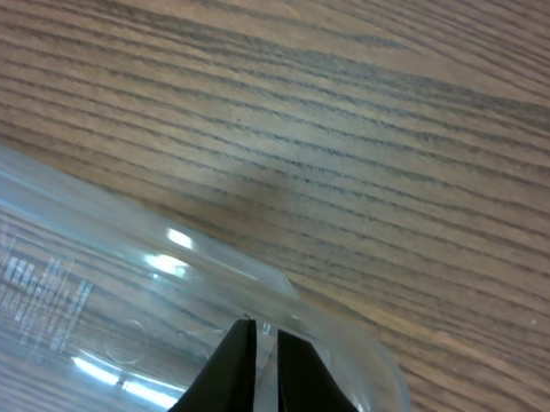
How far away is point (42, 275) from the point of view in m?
0.166

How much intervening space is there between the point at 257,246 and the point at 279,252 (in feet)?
0.034

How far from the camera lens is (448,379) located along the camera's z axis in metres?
0.178

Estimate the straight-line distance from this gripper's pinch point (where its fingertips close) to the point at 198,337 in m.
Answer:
0.086

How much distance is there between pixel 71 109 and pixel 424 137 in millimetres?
165

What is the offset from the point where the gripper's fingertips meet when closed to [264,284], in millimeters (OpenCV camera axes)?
(-1, 2, 78)

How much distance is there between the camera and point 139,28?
0.554 ft

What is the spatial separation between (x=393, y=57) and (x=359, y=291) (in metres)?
0.111

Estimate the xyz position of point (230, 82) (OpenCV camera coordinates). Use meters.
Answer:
(-0.021, -0.057, 0.172)

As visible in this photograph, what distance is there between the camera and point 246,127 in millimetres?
172

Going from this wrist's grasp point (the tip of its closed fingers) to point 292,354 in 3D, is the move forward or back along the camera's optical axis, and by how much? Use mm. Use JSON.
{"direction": "back", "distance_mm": 22}

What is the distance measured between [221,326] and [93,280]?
0.063 m

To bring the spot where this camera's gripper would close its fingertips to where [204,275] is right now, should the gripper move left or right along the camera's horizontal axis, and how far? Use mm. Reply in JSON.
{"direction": "left", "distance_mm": 29}

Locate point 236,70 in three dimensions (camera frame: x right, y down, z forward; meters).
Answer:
(-0.018, -0.063, 0.172)

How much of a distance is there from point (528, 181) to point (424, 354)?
9.6cm

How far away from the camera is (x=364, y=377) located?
0.576 ft

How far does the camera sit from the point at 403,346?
177mm

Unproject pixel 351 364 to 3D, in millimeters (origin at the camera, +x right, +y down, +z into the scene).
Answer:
(36, 74, 175)

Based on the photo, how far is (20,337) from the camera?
6.53 inches

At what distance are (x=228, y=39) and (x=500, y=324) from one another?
0.186 meters

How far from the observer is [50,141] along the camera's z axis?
6.56 inches

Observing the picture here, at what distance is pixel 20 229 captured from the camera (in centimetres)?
16.5
